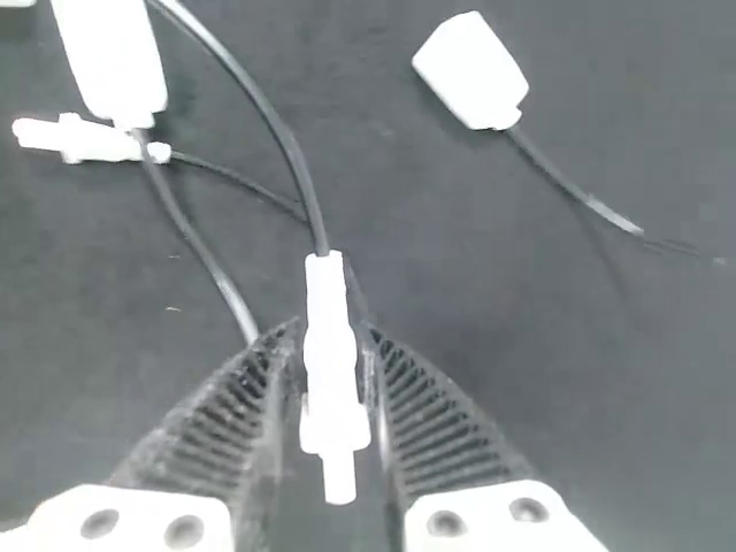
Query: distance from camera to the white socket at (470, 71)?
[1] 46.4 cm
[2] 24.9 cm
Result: [2] 24.9 cm
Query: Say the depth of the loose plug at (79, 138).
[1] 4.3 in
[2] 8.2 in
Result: [2] 8.2 in
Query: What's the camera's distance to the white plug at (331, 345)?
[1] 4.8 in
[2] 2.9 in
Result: [1] 4.8 in
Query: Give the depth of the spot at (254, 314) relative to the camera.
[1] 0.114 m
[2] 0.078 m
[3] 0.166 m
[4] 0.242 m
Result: [4] 0.242 m
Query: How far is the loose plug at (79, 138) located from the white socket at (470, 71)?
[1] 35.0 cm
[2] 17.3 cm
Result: [2] 17.3 cm
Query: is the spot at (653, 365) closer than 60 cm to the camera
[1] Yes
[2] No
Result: [1] Yes
